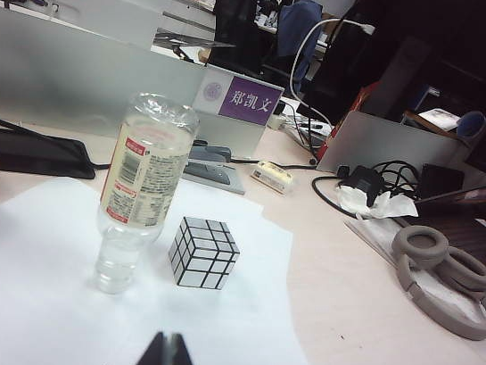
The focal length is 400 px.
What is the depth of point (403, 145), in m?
1.054
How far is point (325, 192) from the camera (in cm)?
88.6
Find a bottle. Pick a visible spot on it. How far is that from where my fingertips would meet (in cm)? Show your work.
Where the fingertips would meet: pixel (168, 340), depth: about 9.5 cm
Bottle: pixel (143, 186), depth: about 33.9 cm
Forward = object depth - fingertip depth = 33.9 - 9.5 = 24.4 cm
Right of the fingertips: about -4.5 cm
Down from the fingertips: about -3.0 cm
Total distance = sqrt(forward^2 + right^2 + down^2) = sqrt(24.4^2 + (-4.5)^2 + (-3.0)^2) = 25.0 cm
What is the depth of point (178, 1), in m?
3.930
